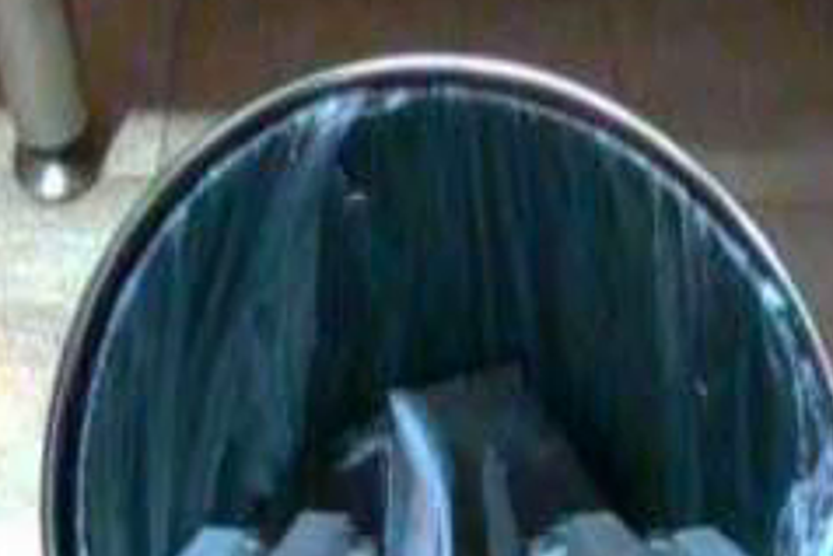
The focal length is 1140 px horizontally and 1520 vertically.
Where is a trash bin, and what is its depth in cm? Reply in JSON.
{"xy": [414, 222], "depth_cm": 40.8}
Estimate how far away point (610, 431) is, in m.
0.41
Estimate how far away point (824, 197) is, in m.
0.72
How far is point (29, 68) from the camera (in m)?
0.65
